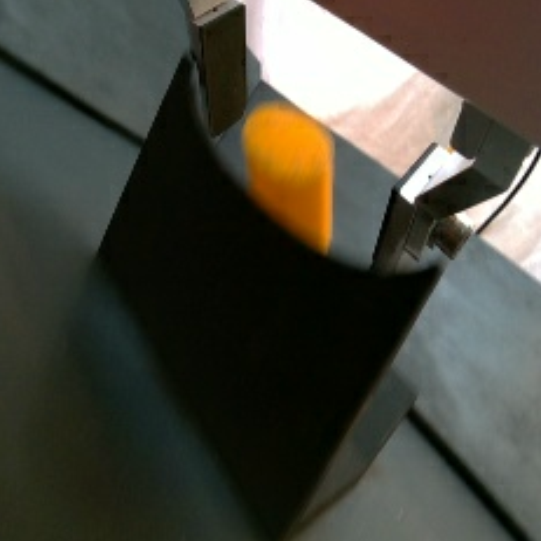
**Question:** What distance separates the spot at pixel (401, 530) from the spot at pixel (338, 401) (inches)?
**Answer:** About 3.5 in

**Question:** What distance separates the spot at pixel (432, 310) from the spot at pixel (228, 340) (inches)?
**Answer:** About 11.2 in

**Question:** What distance separates the spot at pixel (59, 148) from the spot at pixel (10, 66) (inches)?
**Answer:** About 4.4 in

